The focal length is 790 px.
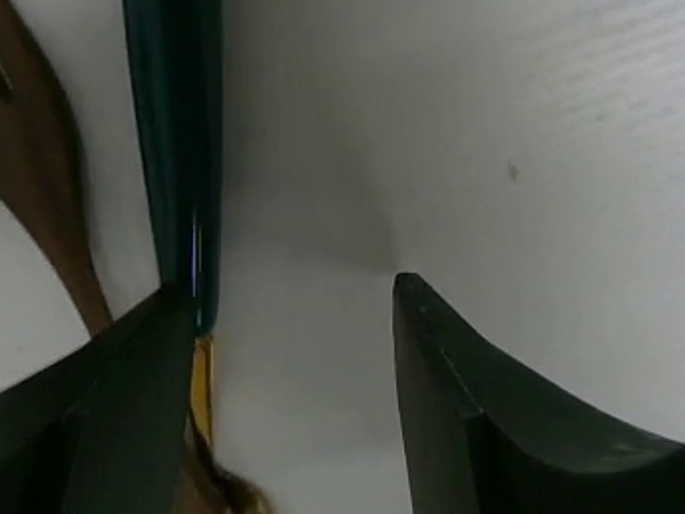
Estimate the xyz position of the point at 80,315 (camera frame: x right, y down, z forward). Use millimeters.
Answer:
(-58, 13, 173)

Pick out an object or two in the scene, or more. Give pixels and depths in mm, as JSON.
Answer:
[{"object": "copper fork", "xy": [8, 106], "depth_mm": 143}, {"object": "teal-handled spoon", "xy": [174, 86], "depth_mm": 132}]

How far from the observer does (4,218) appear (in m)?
0.16

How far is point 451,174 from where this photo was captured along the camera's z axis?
0.15 meters

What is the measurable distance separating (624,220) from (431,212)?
0.121 feet

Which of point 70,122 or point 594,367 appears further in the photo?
point 594,367

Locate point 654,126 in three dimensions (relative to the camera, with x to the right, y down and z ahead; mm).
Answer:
(55, -23, 139)

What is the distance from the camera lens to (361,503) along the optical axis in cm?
21.3

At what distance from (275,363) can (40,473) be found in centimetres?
11.5

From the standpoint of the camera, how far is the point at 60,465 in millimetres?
73

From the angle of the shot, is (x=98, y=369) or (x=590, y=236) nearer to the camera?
(x=98, y=369)

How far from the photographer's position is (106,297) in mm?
176

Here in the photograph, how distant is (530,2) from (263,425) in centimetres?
11.9

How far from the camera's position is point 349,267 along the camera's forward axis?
6.48 inches

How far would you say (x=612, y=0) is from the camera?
0.13 meters

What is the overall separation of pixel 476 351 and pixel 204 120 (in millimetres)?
64

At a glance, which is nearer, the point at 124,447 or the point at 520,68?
the point at 124,447

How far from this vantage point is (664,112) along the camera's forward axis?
137 mm
